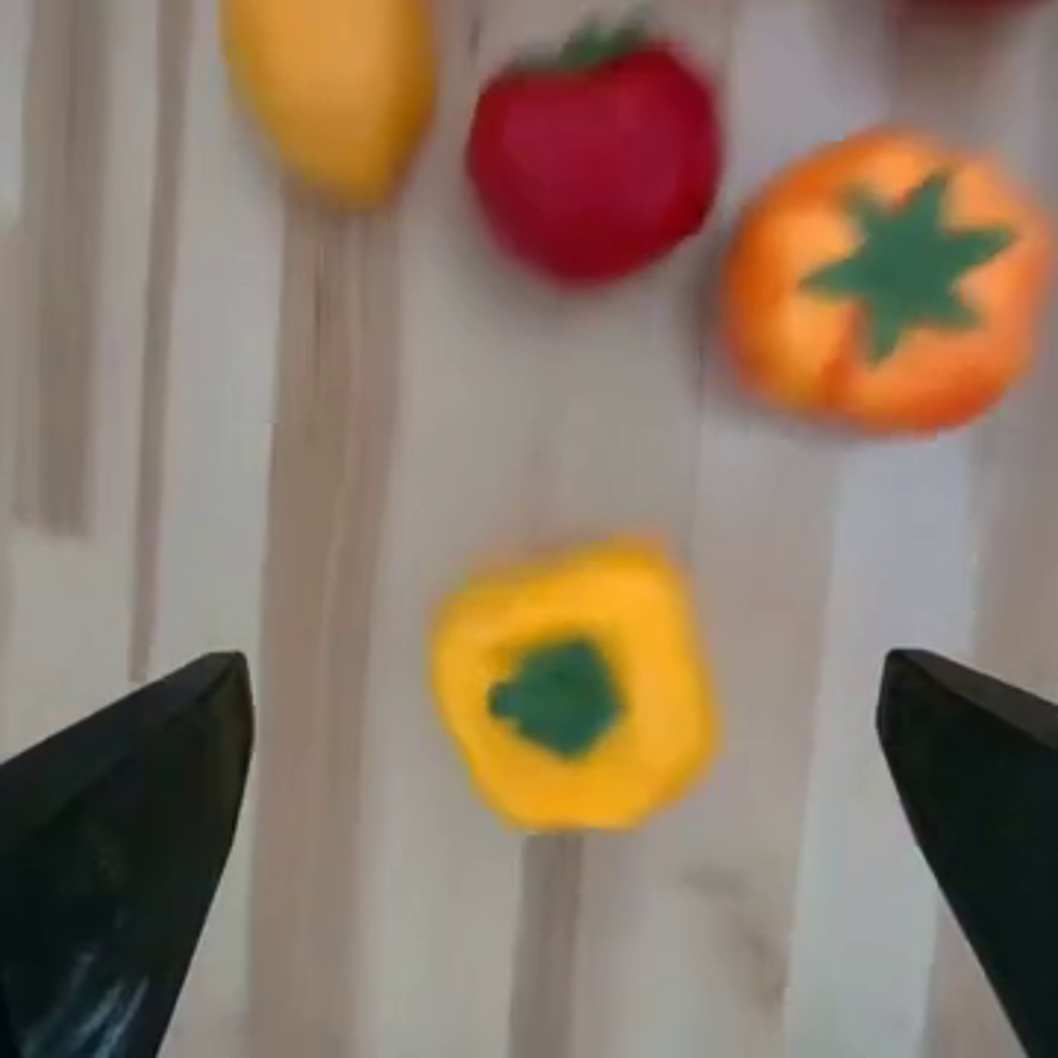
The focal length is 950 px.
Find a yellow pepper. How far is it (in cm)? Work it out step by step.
Pixel: (574, 686)
Edge pixels: (538, 568), (614, 828)
Size in pixels = sqrt((614 - 538)^2 + (828 - 568)^2) = 271 px
Physical size ≈ 6.4 cm
Distance from the camera = focal length * physical size / size in pixels = 950 * 6.4 / 271 = 22.4 cm
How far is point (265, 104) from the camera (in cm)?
25.0
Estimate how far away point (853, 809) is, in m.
0.292
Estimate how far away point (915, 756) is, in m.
0.098
